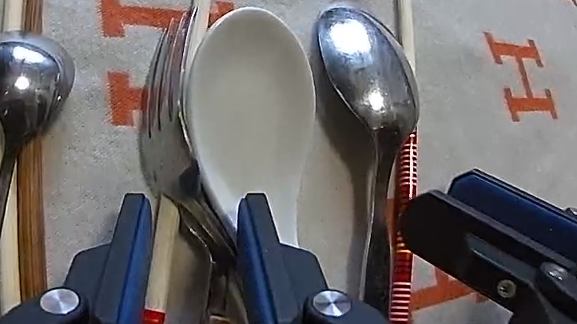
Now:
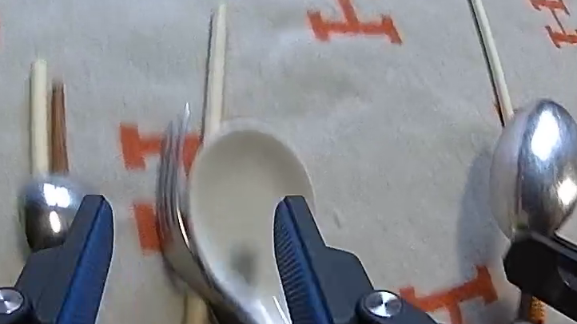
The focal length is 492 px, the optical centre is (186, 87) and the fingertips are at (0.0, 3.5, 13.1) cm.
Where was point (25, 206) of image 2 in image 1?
out of view
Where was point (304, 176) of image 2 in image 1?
[296, 76]
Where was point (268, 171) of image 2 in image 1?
[263, 71]
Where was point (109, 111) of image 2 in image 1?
out of view
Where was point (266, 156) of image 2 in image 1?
[262, 58]
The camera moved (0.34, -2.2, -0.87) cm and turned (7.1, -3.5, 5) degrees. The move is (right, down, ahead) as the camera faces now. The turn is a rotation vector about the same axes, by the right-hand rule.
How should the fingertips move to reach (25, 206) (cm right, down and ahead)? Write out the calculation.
In image 1: out of view, so can't triangulate
Depth by eye ≈ 14.0 cm
Right of the camera ≈ -4.9 cm
Down from the camera ≈ 3.6 cm
Offset = (right, down, depth) − fingertips = (-4.9, 3.6, 14.0) − (0.0, 3.5, 13.1) = (-4.9, 0.1, 0.9) cm
Between the fingers? maybe
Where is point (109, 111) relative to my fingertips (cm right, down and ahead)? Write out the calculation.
In image 1: out of view, so can't triangulate
Depth by eye ≈ 17.2 cm
Right of the camera = (x − centre x) × depth / focal length = (109 − 186) × 17.2 / 492 = -2.7 cm
Down from the camera = (y − centre y) × depth / focal length = (111 − 87) × 17.2 / 492 = 0.8 cm
Offset = (right, down, depth) − fingertips = (-2.7, 0.8, 17.2) − (0.0, 3.5, 13.1) = (-2.7, -2.7, 4.1) cm
Between the fingers? no
